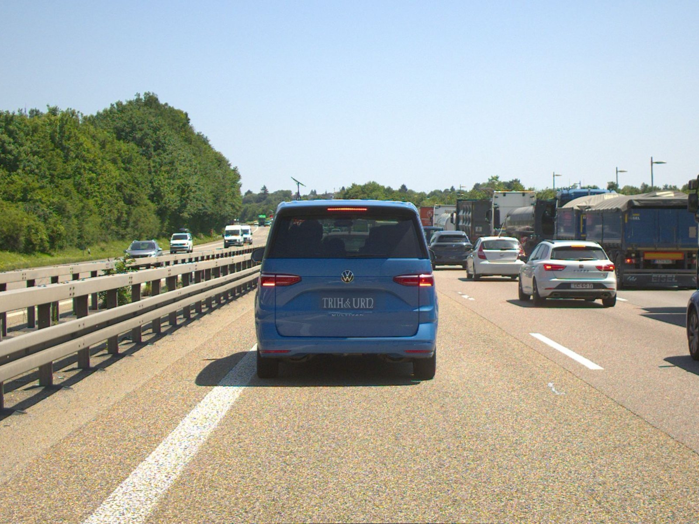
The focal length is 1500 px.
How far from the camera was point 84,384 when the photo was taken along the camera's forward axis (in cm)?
1553

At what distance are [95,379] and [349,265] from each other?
325cm

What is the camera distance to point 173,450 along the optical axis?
1077 cm

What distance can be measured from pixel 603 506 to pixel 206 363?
9.93 m

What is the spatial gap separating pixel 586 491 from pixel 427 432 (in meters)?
2.87

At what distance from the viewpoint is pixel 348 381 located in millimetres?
15865

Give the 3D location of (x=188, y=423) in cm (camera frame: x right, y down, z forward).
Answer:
(-131, 131, 1221)

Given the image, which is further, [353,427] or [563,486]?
[353,427]

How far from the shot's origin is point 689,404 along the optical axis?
542 inches

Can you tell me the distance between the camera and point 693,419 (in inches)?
496

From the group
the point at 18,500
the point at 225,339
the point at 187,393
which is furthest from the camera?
the point at 225,339

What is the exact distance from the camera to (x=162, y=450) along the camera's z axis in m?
10.8

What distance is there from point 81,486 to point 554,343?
13.3 m

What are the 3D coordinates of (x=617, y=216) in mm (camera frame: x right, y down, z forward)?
(8139, -1360, 45343)

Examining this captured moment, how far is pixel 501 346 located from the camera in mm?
20721

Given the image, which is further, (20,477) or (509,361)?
(509,361)

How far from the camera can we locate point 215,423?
12327mm

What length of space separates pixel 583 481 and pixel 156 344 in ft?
40.9

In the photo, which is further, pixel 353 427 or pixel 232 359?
pixel 232 359

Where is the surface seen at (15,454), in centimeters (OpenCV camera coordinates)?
(-236, 135, 1060)

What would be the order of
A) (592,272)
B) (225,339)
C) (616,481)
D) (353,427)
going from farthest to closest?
(592,272), (225,339), (353,427), (616,481)

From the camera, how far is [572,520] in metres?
8.12

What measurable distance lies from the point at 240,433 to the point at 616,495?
380 centimetres
